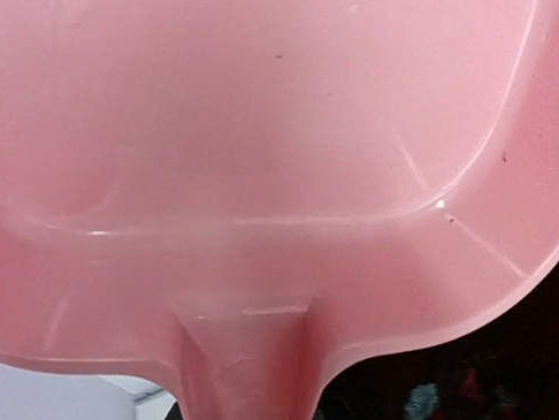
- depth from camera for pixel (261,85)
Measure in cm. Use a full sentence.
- In this image, the depth of pixel (261,85) is roughly 7 cm.
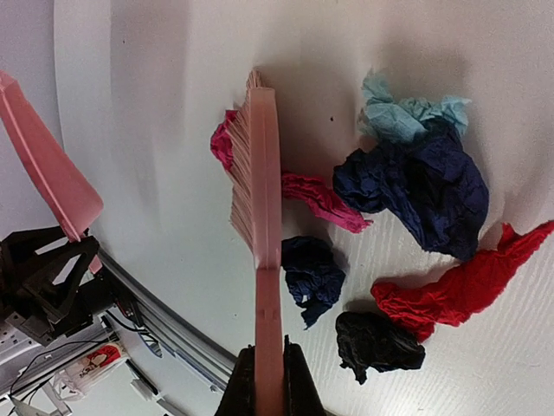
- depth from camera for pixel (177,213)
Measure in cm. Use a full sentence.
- In this image, the depth of pixel (177,213) is roughly 27 cm.
